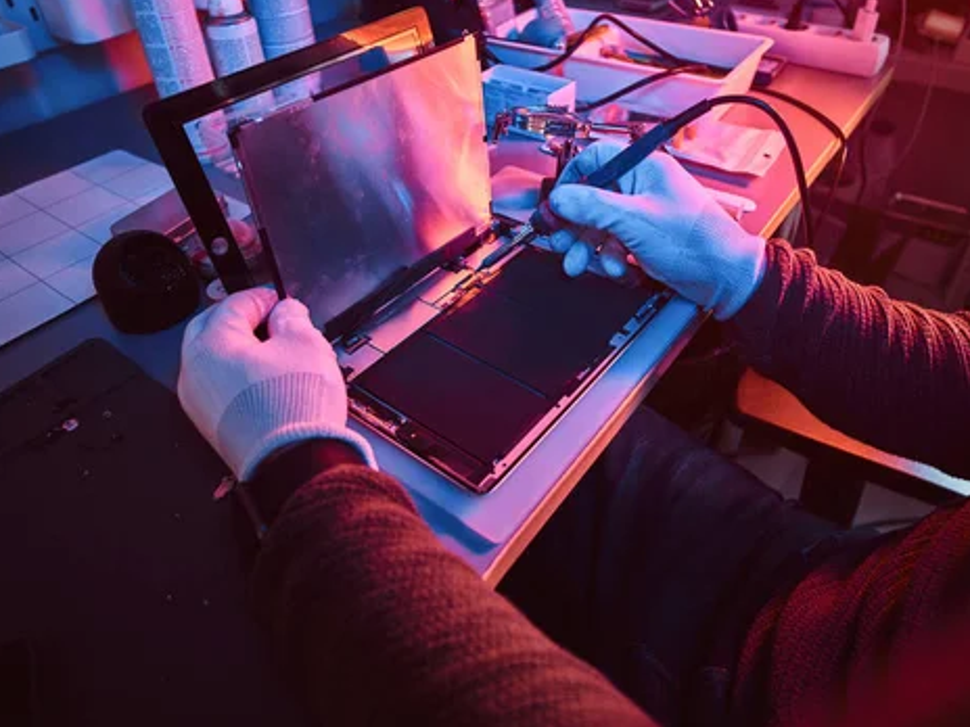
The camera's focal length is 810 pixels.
The photo places the black tool located at 642,153 at a depth of 56.8 cm.
